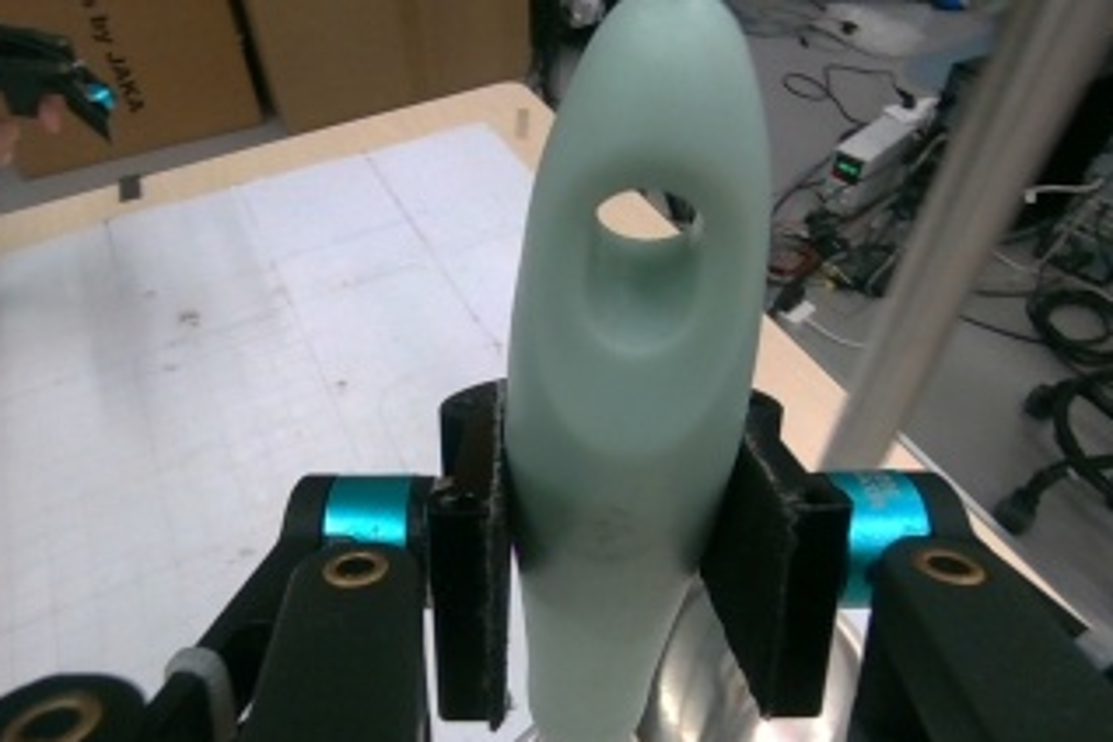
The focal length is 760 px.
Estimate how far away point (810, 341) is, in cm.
149.2
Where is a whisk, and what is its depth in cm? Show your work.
Position in the image: (635, 309)
Edge pixels: (506, 404), (740, 430)
Size in the image = √((740 - 506)² + (430 - 404)²) = 235 px
Actual size ≈ 2.5 cm
Depth = focal length × actual size / size in the image = 760 × 2.5 / 235 = 8.1 cm
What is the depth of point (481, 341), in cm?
58.3
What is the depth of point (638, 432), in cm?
7.6
